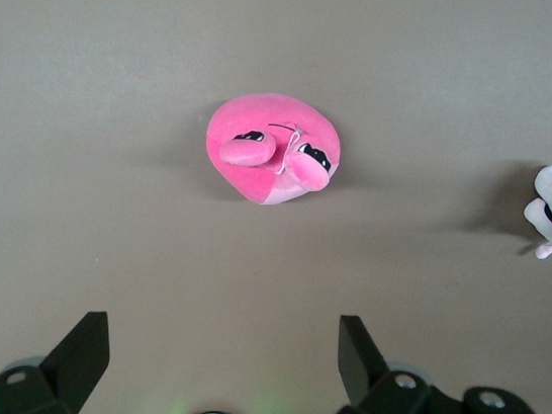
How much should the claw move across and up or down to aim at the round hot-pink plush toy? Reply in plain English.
The end effector points straight at the round hot-pink plush toy after shifting 35 mm right and 90 mm up.
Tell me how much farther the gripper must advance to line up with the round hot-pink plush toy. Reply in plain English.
For the fingertips to be even with the round hot-pink plush toy, the arm must advance 275 mm.
